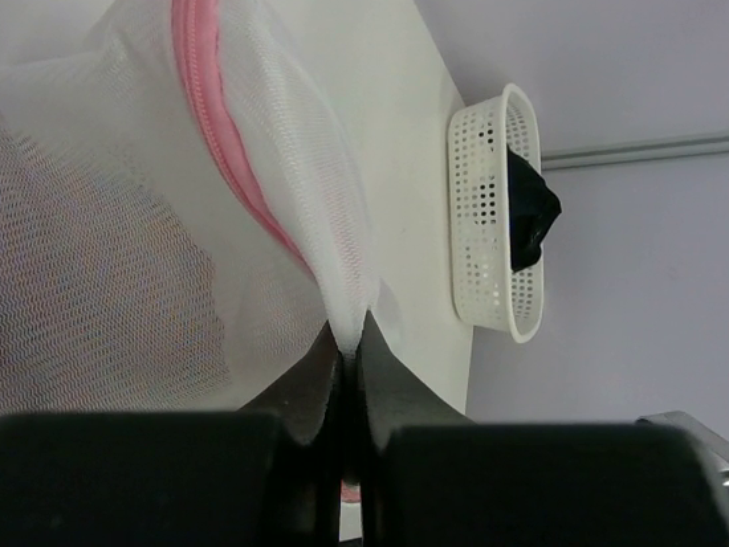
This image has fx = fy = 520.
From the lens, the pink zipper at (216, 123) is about 11 centimeters away.
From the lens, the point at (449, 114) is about 73 centimeters away.
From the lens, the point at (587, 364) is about 78 centimeters away.
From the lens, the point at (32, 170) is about 19 centimeters away.
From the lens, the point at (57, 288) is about 18 centimeters away.
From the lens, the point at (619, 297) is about 80 centimeters away.
